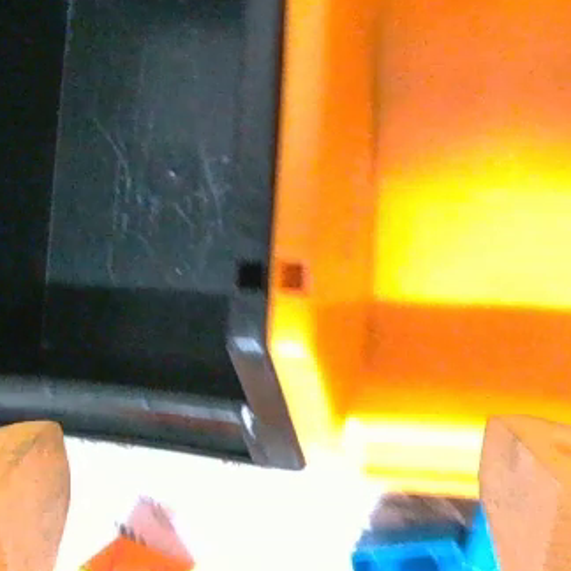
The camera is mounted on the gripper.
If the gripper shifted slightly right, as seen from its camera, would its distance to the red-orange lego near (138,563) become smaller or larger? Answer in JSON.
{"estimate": "larger"}
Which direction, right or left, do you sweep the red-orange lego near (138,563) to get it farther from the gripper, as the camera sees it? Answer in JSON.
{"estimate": "left"}
